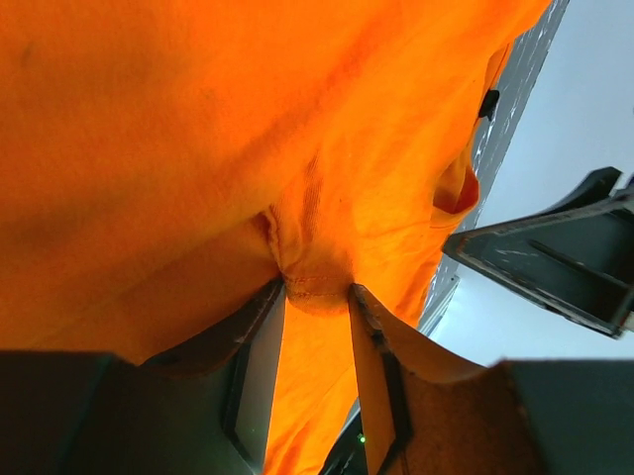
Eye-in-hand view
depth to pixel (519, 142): 18 inches
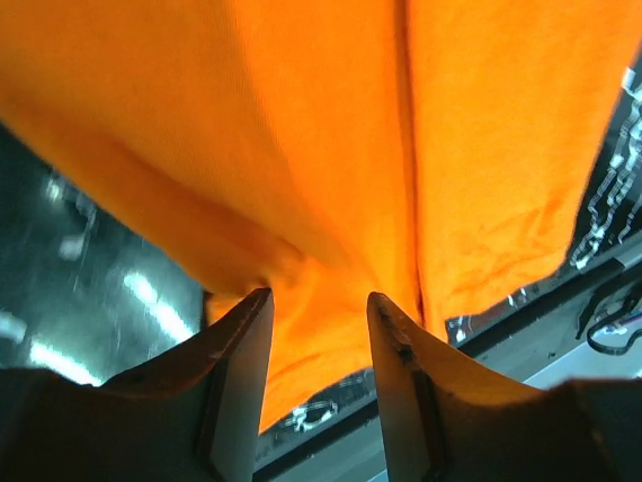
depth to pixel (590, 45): 6 inches
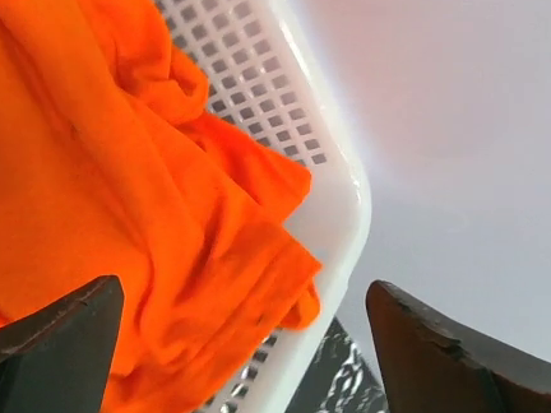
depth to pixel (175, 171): 10 inches
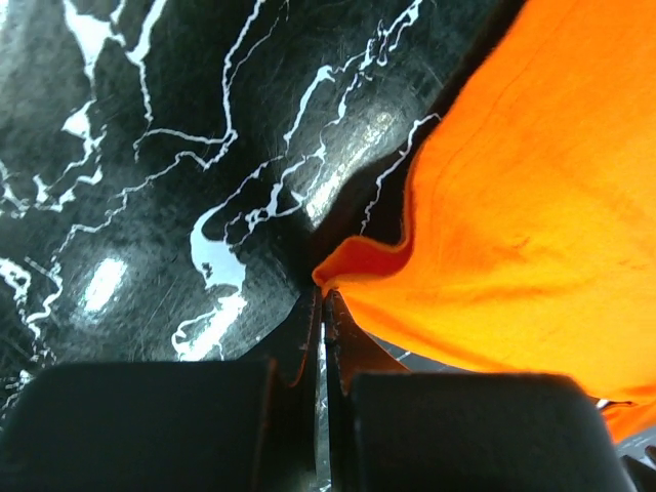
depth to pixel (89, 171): 4 inches
